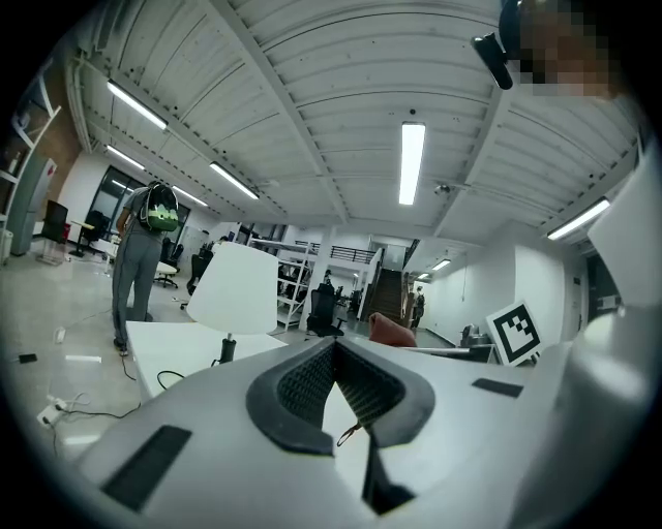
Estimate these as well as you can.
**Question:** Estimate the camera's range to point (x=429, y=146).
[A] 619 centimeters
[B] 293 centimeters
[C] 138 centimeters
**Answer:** [C] 138 centimeters

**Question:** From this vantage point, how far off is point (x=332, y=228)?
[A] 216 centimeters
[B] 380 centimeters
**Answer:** [B] 380 centimeters

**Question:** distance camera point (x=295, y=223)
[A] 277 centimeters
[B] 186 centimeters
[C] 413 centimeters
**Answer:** [C] 413 centimeters

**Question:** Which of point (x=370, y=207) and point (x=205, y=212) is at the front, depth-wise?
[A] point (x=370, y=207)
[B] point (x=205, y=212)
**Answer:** [A] point (x=370, y=207)

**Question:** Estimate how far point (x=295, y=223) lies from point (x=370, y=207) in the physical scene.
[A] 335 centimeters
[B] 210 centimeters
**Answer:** [B] 210 centimeters

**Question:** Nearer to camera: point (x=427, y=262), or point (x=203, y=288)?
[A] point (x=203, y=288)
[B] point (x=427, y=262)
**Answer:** [A] point (x=203, y=288)

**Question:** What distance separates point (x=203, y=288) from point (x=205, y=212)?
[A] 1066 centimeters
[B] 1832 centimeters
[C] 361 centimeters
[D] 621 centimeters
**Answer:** [D] 621 centimeters

